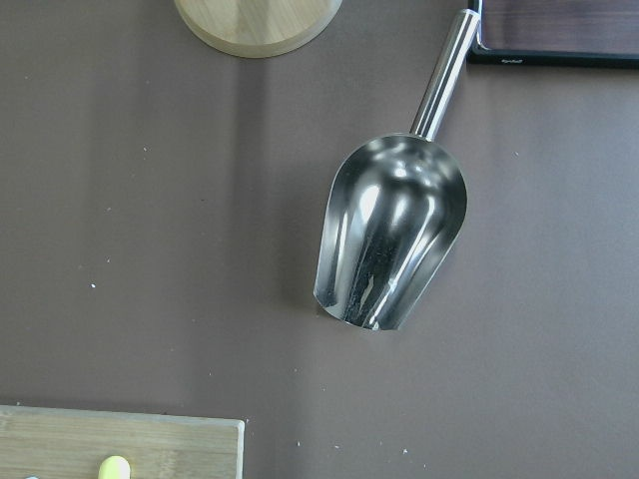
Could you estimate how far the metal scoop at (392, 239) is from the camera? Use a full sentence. From the look of it, the metal scoop at (392, 239) is 34.1 centimeters from the camera.
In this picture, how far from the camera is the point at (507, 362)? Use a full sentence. From the lens, the point at (507, 362) is about 35.4 centimeters away.
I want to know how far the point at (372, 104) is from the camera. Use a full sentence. The range from the camera to the point at (372, 104) is 37.8 centimeters.
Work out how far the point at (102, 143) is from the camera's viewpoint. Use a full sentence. From the viewpoint of this photo, the point at (102, 143) is 38.6 centimeters away.
